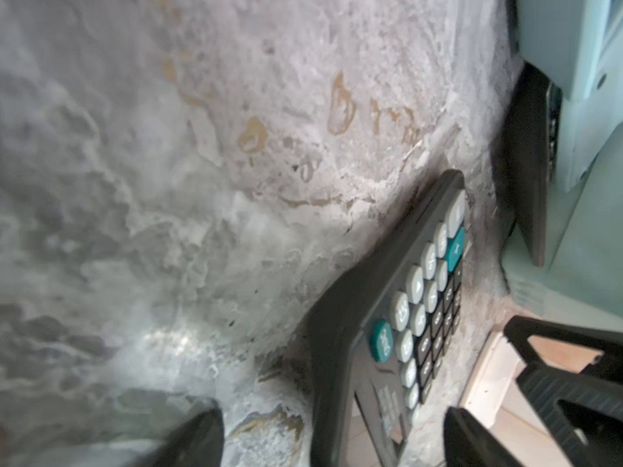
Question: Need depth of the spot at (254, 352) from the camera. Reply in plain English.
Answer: The spot at (254, 352) appears at a camera distance of 9.8 centimetres.

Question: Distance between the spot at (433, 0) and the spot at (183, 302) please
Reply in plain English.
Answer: Measured point to point, the spot at (433, 0) and the spot at (183, 302) are 13.1 centimetres apart.

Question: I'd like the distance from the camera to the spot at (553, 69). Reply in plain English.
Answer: The photo places the spot at (553, 69) at a depth of 15.1 centimetres.

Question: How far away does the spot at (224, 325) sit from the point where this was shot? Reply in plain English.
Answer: Judging by eye, the spot at (224, 325) is 8.8 centimetres from the camera.

